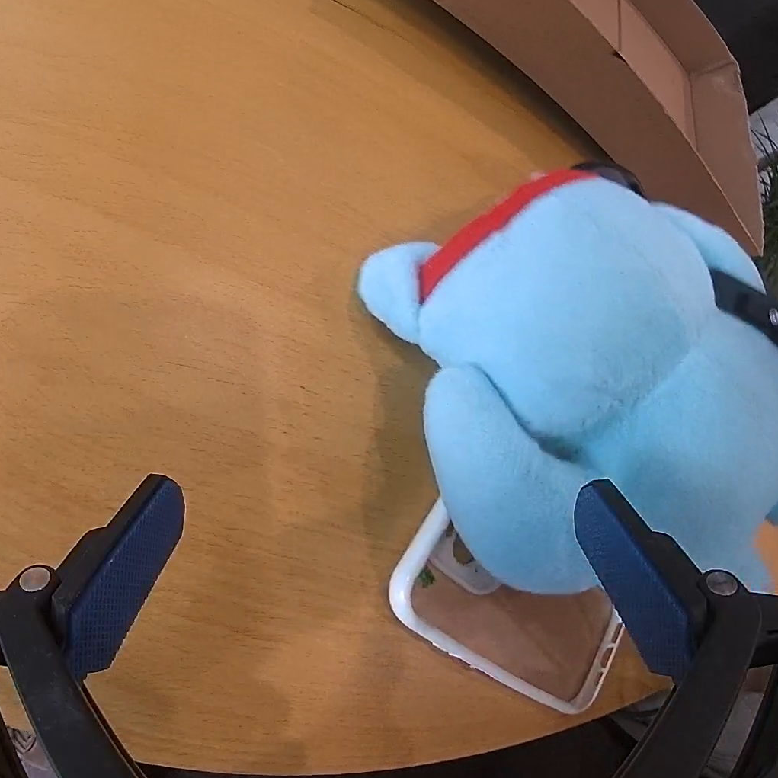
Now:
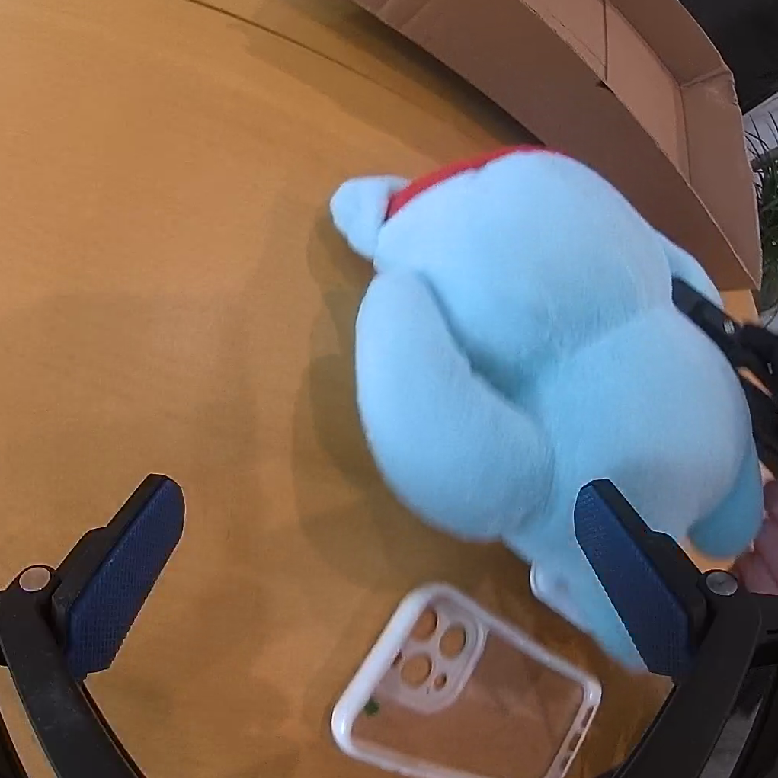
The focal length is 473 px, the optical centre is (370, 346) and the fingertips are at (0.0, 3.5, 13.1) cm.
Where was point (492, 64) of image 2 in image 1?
[520, 35]
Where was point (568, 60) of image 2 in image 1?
[588, 33]
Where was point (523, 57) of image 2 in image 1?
[548, 29]
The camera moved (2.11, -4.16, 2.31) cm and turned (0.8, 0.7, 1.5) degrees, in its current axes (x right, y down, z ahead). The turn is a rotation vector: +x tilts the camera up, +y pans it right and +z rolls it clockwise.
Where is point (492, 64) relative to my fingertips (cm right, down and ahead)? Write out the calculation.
Same point in image 1: (520, 35)
Lens distortion: too large to triangulate
Estimated depth ≈ 25.4 cm
Right of the camera ≈ 7.7 cm
Down from the camera ≈ -17.9 cm
From the fingertips = (right, down, depth) − fingertips = (7.7, -17.9, 25.4) − (0.0, 3.5, 13.1) = (7.7, -21.4, 12.3) cm
Would the fingertips close on that exact spot? no
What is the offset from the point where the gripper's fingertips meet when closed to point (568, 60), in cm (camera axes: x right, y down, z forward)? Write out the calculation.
Same point in image 1: (588, 33)
Lens distortion: too large to triangulate
Estimated depth ≈ 22.2 cm
Right of the camera ≈ 11.6 cm
Down from the camera ≈ -16.7 cm
From the fingertips = (right, down, depth) − fingertips = (11.6, -16.7, 22.2) − (0.0, 3.5, 13.1) = (11.6, -20.2, 9.1) cm
Would the fingertips close on that exact spot? no
